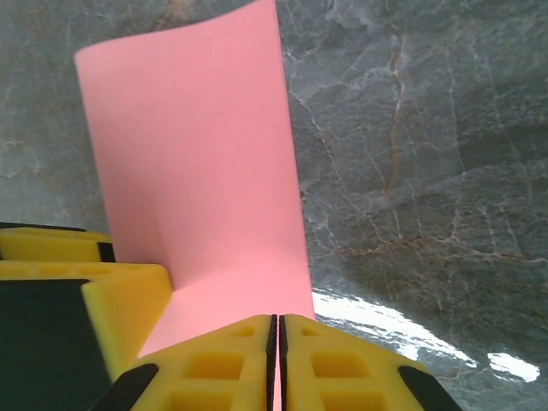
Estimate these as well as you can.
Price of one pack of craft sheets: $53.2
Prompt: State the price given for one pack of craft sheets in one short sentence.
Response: One pack of craft sheets costs $53.2.

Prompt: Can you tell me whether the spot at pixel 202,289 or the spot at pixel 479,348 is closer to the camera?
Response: The spot at pixel 479,348.

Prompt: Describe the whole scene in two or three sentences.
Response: A curved pink sheet, which looks like paper or thin foam, is on a dark grey surface with a stone-like look. Yellow and black gripper parts show at the bottom and lower left of the view. Bright light reflects off the surface at the lower right.

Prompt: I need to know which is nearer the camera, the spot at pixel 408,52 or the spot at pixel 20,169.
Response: The spot at pixel 408,52.

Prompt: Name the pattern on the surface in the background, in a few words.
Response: Marble-like veins and cracks

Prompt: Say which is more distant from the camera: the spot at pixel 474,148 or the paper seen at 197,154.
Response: The paper seen at 197,154.

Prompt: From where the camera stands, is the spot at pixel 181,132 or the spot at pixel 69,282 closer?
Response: The spot at pixel 69,282.

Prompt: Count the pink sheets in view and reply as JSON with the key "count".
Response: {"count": 1}

